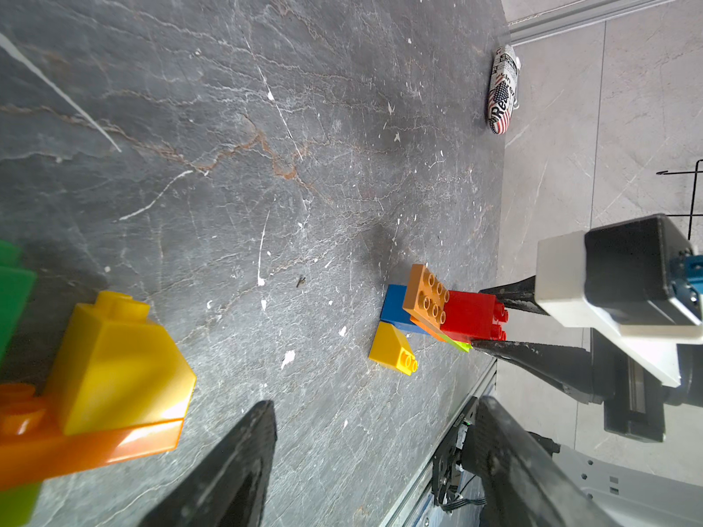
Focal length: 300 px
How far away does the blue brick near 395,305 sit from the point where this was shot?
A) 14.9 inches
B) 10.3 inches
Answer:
B
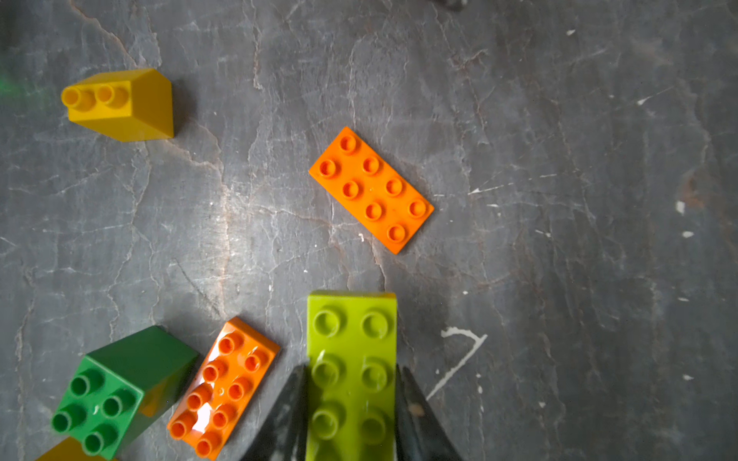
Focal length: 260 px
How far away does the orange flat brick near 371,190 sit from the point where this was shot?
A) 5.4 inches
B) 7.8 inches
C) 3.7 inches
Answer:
A
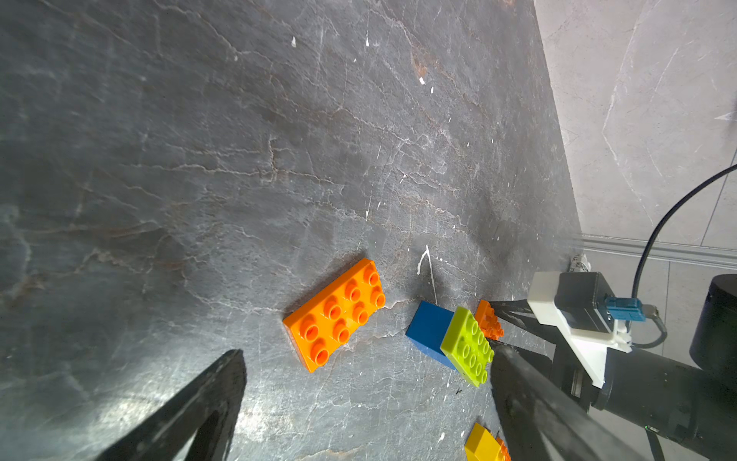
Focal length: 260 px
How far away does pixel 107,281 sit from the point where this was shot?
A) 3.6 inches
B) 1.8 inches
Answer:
A
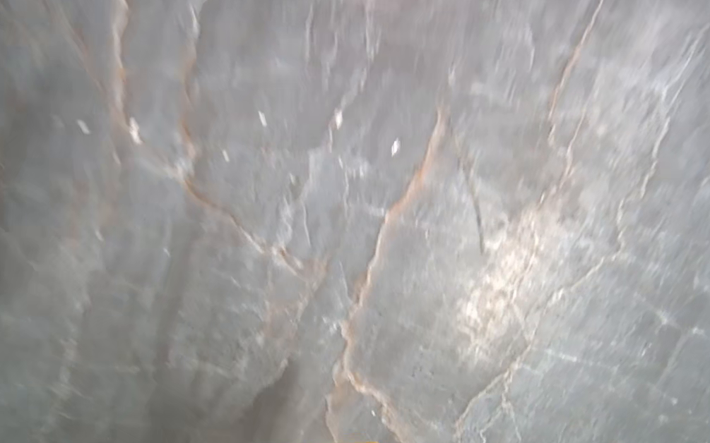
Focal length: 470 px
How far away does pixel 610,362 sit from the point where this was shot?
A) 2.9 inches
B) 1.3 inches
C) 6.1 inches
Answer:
C
